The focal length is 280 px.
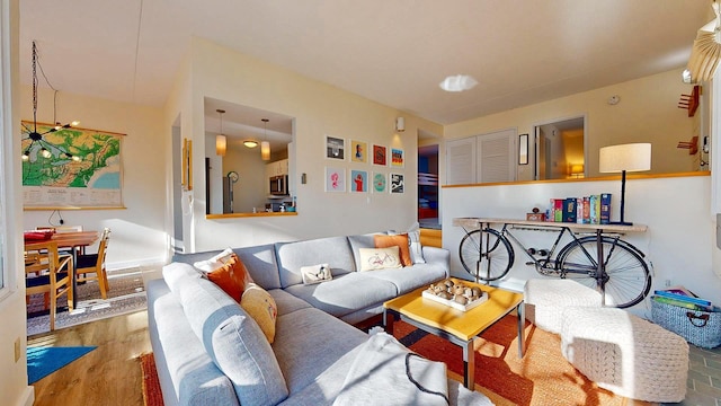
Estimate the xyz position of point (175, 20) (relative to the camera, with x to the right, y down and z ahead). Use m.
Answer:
(-1.83, -1.80, 2.77)

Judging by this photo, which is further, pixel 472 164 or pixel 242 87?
pixel 472 164

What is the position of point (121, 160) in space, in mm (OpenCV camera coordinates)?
(-4197, -741, 4902)

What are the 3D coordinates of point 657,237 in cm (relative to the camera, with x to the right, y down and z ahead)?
(292, 34, 275)

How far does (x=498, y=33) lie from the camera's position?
2943mm

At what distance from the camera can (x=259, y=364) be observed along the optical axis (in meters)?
1.08

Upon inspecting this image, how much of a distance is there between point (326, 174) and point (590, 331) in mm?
3404

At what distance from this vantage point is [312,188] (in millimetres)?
4105

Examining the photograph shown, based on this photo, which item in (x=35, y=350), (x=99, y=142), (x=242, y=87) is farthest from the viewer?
(x=99, y=142)

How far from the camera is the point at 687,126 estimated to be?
12.2 feet

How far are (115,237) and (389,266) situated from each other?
487 centimetres

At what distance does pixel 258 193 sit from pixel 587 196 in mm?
7303

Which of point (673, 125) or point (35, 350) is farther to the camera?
point (673, 125)

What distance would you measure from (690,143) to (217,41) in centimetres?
583

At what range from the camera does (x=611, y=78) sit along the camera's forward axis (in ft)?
13.1

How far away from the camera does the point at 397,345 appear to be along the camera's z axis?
125cm

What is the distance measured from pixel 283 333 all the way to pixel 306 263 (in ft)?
3.62

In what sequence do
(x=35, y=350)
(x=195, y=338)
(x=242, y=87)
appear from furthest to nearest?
(x=242, y=87) → (x=35, y=350) → (x=195, y=338)

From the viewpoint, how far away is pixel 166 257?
518cm

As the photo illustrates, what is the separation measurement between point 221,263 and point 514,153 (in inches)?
207

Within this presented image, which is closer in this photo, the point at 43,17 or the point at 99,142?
the point at 43,17

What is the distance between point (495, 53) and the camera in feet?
11.0

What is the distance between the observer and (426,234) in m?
5.13
